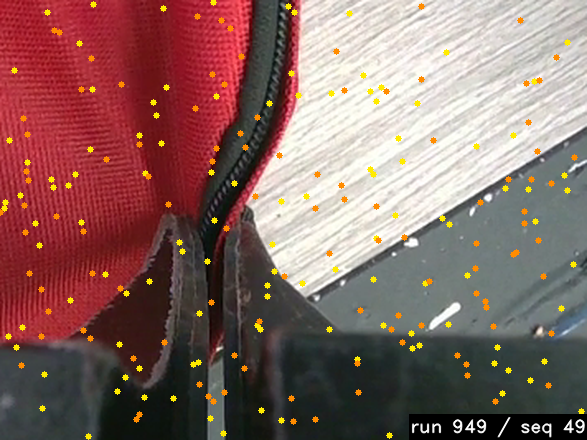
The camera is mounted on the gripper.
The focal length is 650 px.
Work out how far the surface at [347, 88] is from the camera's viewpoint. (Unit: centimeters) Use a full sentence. The distance from the camera to the surface at [347, 88] comes out to 20.1 centimetres.
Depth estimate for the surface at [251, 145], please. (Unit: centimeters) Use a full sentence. From where the picture was taken, the surface at [251, 145] is about 12.6 centimetres away.
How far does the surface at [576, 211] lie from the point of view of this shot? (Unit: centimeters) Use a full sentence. Looking through the camera, the surface at [576, 211] is about 23.9 centimetres away.
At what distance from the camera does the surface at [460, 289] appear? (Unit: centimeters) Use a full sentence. Seen from the camera, the surface at [460, 289] lies at a depth of 23.0 centimetres.
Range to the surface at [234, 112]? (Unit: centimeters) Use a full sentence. The surface at [234, 112] appears at a camera distance of 12.6 centimetres.
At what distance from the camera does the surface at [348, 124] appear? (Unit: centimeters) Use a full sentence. The camera is separated from the surface at [348, 124] by 20.4 centimetres.
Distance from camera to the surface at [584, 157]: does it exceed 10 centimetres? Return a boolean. true
